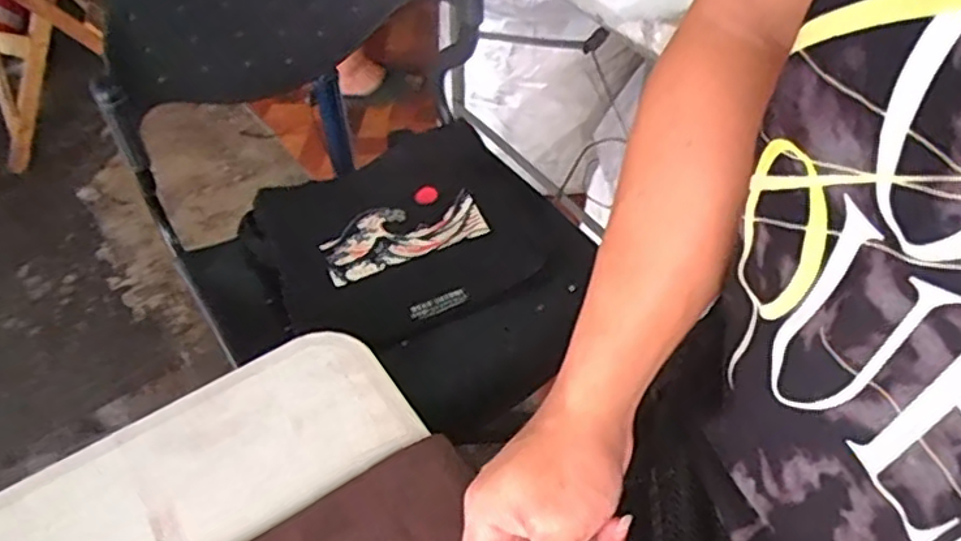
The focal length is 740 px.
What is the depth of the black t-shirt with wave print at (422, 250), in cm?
92.3
